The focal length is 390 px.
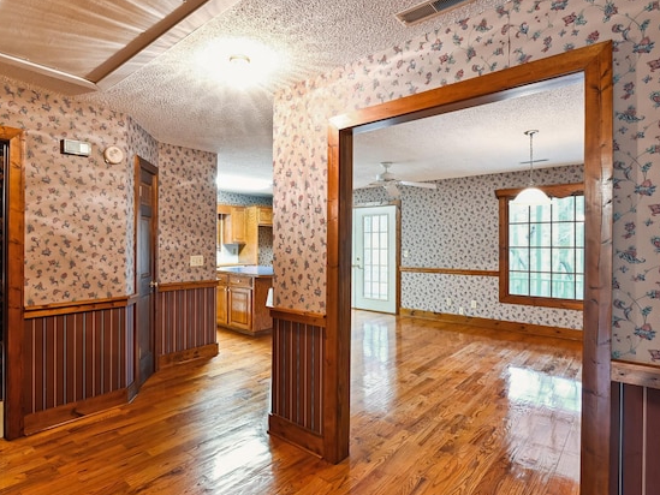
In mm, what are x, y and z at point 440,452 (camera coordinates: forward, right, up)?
(2516, 697, -1302)

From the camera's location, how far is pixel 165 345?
163 inches

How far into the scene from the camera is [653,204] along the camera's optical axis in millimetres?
1471

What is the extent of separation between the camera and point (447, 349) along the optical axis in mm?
4973

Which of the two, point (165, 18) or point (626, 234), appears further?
point (165, 18)

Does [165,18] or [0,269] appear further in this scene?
[0,269]

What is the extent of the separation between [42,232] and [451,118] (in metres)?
3.40

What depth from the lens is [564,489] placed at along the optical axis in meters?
2.18

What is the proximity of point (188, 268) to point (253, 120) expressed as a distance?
1.88m

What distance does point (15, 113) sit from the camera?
2.59 m

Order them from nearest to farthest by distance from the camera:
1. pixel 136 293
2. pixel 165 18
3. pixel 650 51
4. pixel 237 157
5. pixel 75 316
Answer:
1. pixel 650 51
2. pixel 165 18
3. pixel 75 316
4. pixel 136 293
5. pixel 237 157

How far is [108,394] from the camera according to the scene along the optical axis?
3055 millimetres

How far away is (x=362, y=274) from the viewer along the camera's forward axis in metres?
7.79

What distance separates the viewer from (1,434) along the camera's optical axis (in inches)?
103

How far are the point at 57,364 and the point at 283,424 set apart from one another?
174cm

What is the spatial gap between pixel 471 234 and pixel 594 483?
5.12m

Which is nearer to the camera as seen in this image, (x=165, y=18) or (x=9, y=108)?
(x=165, y=18)

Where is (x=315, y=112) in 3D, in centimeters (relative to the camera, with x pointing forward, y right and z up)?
(254, -10, 88)

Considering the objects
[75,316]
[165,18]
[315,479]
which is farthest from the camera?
[75,316]

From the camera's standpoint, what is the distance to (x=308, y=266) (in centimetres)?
255

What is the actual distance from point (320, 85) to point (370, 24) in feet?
2.02

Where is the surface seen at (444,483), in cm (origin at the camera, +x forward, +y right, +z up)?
(220, 63, -131)

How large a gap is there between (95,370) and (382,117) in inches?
112
